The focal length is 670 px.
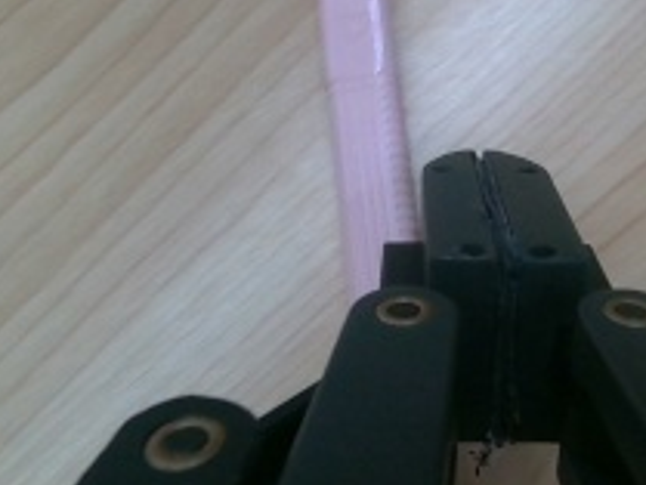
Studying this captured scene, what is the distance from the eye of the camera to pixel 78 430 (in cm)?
11.7

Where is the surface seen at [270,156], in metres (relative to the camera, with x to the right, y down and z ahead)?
(-0.009, -0.015, 0.121)

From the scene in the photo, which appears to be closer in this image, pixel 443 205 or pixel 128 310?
pixel 443 205

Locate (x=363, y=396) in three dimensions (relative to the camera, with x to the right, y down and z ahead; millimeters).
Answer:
(4, 14, 64)

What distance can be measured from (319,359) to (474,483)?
0.03m

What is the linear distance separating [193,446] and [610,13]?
0.336 ft

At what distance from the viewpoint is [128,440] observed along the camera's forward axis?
0.213ft

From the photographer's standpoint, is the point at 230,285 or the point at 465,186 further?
the point at 230,285

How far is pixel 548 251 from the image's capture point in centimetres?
7.9

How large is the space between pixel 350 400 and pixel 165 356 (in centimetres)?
6.0

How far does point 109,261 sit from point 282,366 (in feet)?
0.11

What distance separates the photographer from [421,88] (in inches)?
4.68

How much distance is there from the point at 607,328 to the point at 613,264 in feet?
0.14

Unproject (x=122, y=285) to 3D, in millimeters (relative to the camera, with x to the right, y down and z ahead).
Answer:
(-33, 7, 120)

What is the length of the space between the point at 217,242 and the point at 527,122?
58 millimetres

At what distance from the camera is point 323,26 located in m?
0.12

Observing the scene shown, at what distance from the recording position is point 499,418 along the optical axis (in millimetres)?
85

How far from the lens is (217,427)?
0.215ft

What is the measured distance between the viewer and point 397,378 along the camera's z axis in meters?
0.07

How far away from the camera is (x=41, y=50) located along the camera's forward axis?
131 millimetres

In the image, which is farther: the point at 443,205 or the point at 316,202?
the point at 316,202
